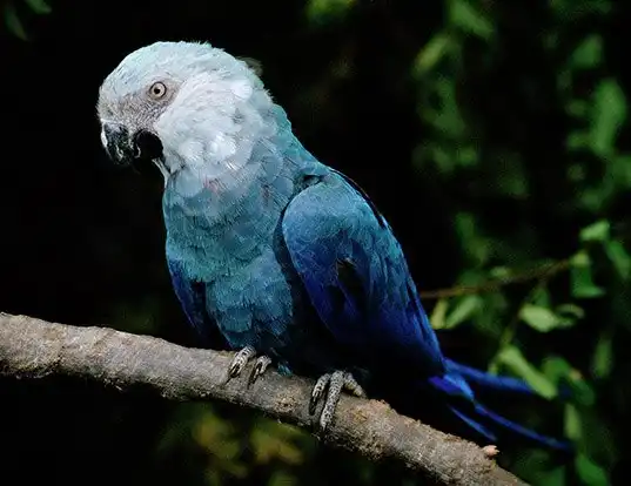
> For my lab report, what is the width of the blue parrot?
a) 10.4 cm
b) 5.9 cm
a
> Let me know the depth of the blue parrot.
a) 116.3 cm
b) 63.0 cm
b
